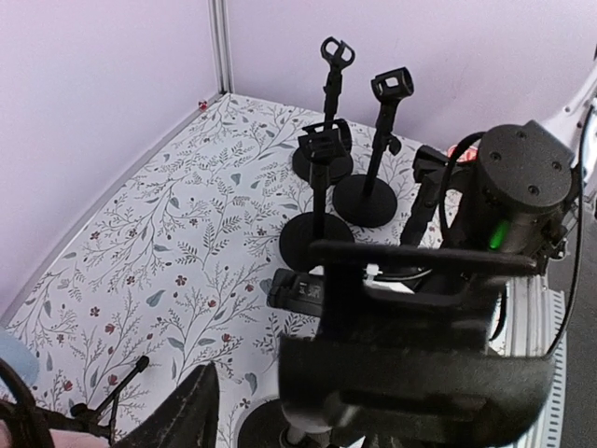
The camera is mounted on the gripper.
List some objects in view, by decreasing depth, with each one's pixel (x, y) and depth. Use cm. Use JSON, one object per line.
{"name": "black tripod", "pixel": [340, 167], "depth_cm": 57.0}
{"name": "black tripod", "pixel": [365, 201], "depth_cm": 51.8}
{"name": "black tripod", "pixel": [323, 145], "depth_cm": 31.1}

